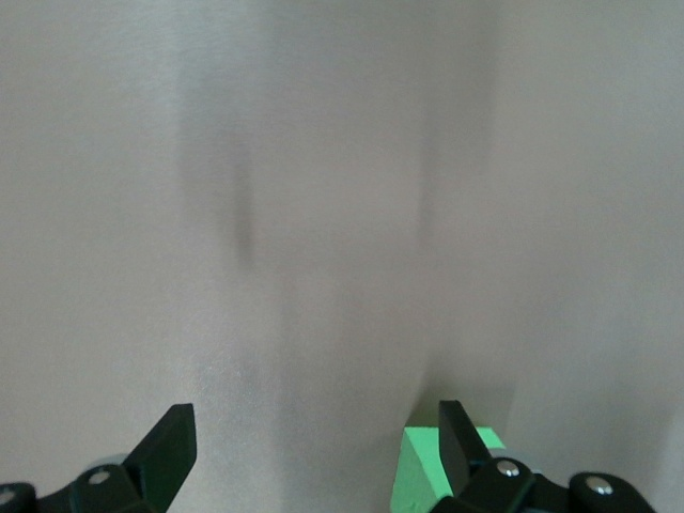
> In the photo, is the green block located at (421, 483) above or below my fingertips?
Below
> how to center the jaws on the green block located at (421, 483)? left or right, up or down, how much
Right by 5.2 centimeters, then down by 6.4 centimeters
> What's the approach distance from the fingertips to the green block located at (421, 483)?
4.4 centimeters
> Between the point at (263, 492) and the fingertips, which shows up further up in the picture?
The fingertips
